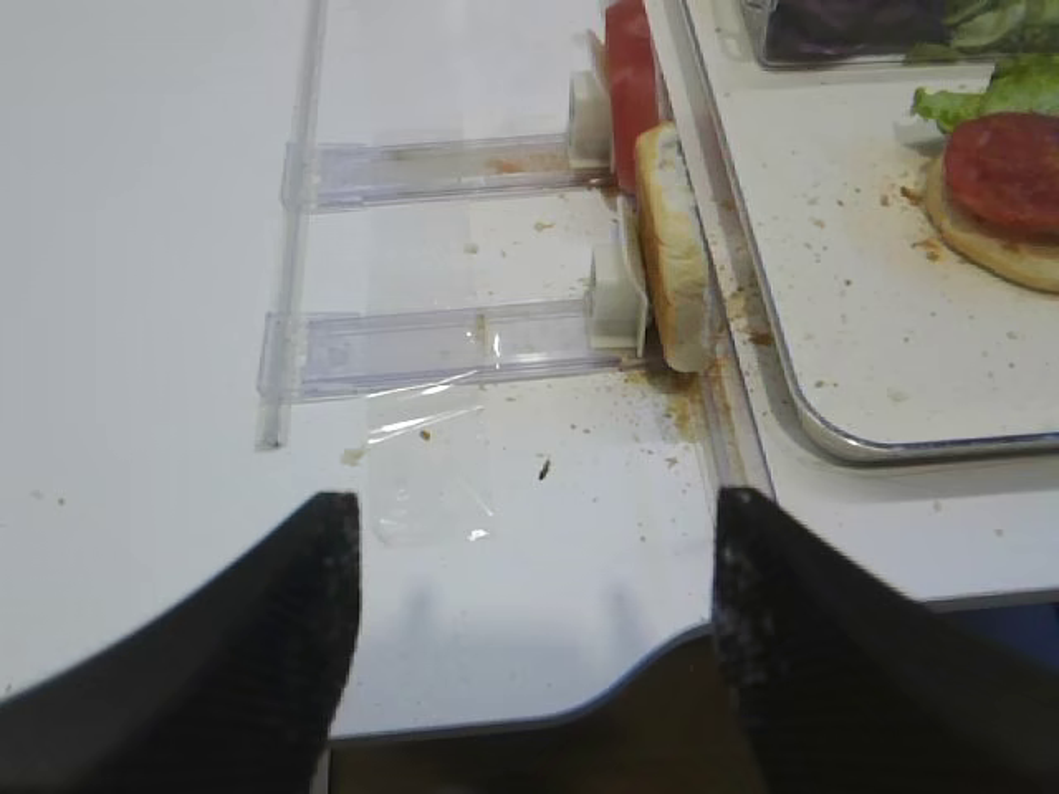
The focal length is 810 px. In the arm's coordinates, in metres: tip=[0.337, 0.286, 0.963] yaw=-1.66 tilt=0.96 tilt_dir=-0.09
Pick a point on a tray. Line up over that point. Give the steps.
Tray: pixel (828, 434)
Going straight down, the gripper lands at: (538, 728)
Offset right in the image ≈ 0.107 m
Offset up in the image ≈ 0.095 m
Image right, in the arm's axes = (cos(yaw), sin(yaw)) = (cos(-1.66), sin(-1.66)) = (-0.089, -0.996)
Image up, in the arm's axes = (-sin(yaw), cos(yaw)) = (0.996, -0.089)
Move = offset right * image right + offset up * image up = 0.107 * (-0.089, -0.996) + 0.095 * (0.996, -0.089) = (0.085, -0.115) m
Target = tip + move = (0.337, 0.286) + (0.085, -0.115) = (0.422, 0.171) m
Distance to move = sqrt(0.085^2 + (-0.115)^2) = 0.143 m
Already lined up (within 0.02 m)? 0.143 >= 0.02, so no
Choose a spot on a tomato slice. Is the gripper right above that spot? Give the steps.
Tomato slice: pixel (627, 75)
Going straight down, the gripper lands at: (538, 728)
Offset right in the image ≈ 0.039 m
Offset up in the image ≈ 0.226 m
Image right, in the arm's axes = (cos(yaw), sin(yaw)) = (cos(-1.66), sin(-1.66)) = (-0.089, -0.996)
Image up, in the arm's axes = (-sin(yaw), cos(yaw)) = (0.996, -0.089)
Move = offset right * image right + offset up * image up = 0.039 * (-0.089, -0.996) + 0.226 * (0.996, -0.089) = (0.222, -0.059) m
Target = tip + move = (0.337, 0.286) + (0.222, -0.059) = (0.559, 0.227) m
Distance to move = sqrt(0.222^2 + (-0.059)^2) = 0.230 m
Lined up (within 0.02 m)? 0.230 >= 0.02, so no
